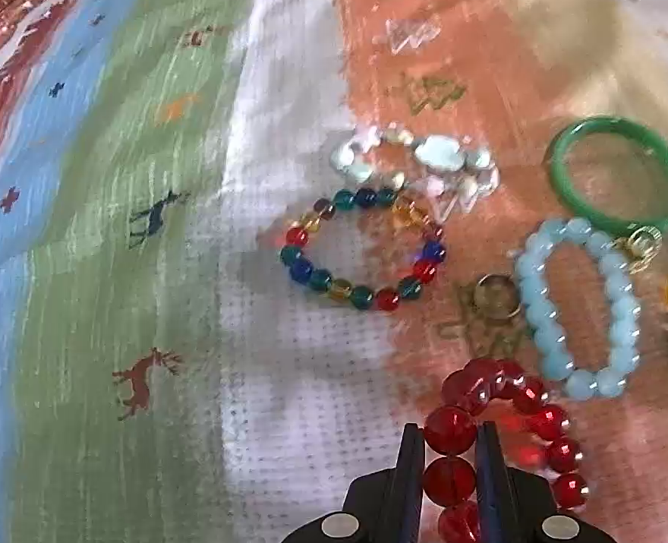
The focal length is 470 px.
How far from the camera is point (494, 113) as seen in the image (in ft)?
0.719

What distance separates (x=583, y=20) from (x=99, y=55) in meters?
0.366

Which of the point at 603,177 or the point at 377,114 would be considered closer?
the point at 603,177

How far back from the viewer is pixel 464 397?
11.6 cm

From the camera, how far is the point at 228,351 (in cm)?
17.5

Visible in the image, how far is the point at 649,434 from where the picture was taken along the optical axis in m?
0.133

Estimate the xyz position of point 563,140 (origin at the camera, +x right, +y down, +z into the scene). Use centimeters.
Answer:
(10.8, -6.7, 20.1)

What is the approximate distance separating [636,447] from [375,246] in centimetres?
12.9

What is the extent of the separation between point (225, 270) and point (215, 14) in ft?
0.755

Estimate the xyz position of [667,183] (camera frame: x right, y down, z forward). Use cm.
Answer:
(16.0, -4.9, 18.5)

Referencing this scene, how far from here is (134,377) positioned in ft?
0.578

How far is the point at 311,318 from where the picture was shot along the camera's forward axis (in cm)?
17.7

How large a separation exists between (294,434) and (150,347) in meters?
0.072

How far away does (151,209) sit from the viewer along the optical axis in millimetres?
219

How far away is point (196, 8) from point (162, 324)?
0.270 metres

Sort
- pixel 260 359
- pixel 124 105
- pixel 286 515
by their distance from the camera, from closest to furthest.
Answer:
1. pixel 286 515
2. pixel 260 359
3. pixel 124 105

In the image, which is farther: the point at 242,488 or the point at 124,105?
the point at 124,105

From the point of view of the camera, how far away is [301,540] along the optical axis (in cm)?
7.1

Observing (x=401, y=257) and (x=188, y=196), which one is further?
(x=188, y=196)

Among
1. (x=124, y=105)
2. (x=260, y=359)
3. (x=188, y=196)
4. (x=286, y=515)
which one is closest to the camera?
(x=286, y=515)

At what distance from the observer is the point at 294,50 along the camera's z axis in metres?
0.269

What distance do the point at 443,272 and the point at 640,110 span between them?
0.510ft

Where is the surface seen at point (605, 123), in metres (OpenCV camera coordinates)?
(0.134, -0.081, 0.203)
